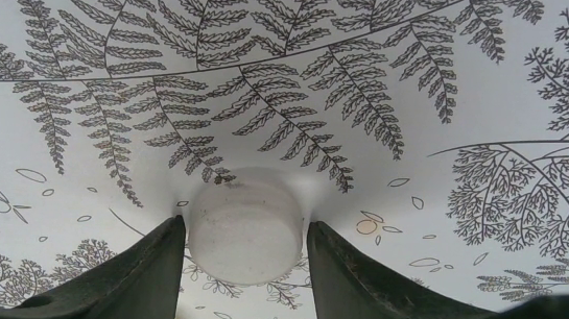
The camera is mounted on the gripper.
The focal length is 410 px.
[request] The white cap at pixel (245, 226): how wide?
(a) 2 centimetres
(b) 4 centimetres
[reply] b
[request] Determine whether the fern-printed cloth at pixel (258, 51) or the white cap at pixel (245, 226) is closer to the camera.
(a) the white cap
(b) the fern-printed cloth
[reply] b
